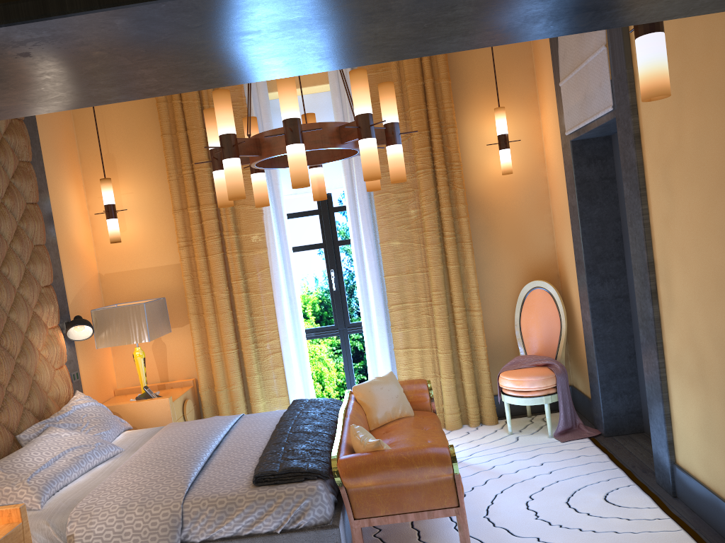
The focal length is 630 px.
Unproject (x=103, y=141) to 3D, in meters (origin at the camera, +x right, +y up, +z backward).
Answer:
(-2.20, 1.22, -5.33)

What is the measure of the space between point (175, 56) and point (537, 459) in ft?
12.4

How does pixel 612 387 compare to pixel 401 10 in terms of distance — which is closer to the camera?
pixel 401 10

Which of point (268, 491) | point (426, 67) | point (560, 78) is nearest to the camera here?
point (268, 491)

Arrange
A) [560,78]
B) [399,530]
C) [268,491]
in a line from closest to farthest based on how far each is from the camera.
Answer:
[268,491] < [399,530] < [560,78]

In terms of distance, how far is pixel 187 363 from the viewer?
5.45 m

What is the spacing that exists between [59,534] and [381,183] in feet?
11.0

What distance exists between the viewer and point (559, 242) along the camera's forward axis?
17.0 feet

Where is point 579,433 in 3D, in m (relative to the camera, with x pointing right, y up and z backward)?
(1.62, -1.11, -4.68)

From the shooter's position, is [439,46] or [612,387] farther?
[612,387]

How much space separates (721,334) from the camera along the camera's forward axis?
2824 millimetres

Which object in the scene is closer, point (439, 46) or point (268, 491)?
point (439, 46)

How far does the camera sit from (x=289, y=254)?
17.3ft

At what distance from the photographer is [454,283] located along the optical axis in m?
5.12

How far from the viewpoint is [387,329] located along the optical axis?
17.4ft

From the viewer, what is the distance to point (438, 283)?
5115 mm

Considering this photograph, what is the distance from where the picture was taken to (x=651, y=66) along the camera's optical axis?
78.1 inches

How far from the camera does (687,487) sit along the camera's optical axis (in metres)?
3.36

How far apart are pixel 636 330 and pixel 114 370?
4251mm

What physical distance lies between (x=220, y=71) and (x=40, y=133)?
3.93 metres

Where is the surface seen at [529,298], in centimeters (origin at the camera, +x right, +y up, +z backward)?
(138, -12, -518)

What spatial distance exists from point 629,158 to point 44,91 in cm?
299

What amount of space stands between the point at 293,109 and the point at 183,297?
2.95 meters
